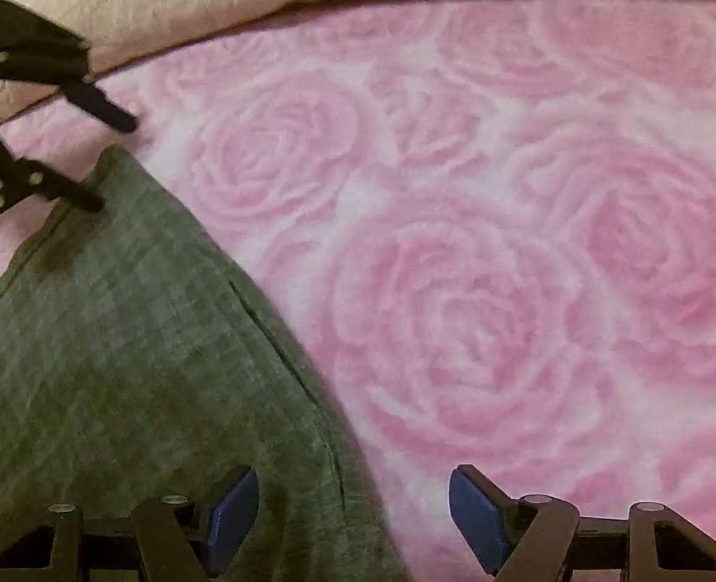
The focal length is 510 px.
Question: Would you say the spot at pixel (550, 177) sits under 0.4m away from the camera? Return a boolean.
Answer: true

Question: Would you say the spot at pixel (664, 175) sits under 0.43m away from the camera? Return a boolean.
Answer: true

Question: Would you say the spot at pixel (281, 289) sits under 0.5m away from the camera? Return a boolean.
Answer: true

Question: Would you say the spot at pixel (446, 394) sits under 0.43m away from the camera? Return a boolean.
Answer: true

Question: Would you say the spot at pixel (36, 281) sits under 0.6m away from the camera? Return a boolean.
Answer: true

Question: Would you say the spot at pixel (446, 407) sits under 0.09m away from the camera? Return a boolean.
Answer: false

